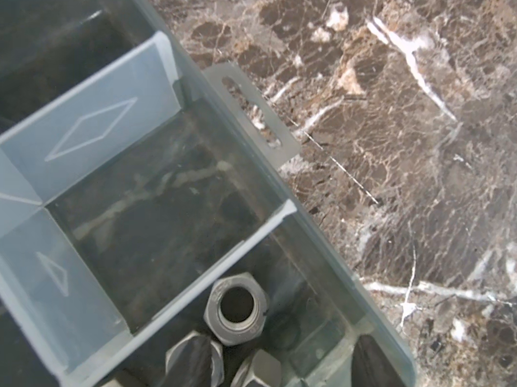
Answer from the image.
> Question for the scene: gripper goes 23 mm ahead in its facing direction — is the silver hex nut near [237, 301] still beyond it? (yes/no)
Yes.
> Estimate the left/right move needed to align the gripper with the silver hex nut near [237, 301]. [millimetres] Roughly is fine.
Roughly 17 mm left.
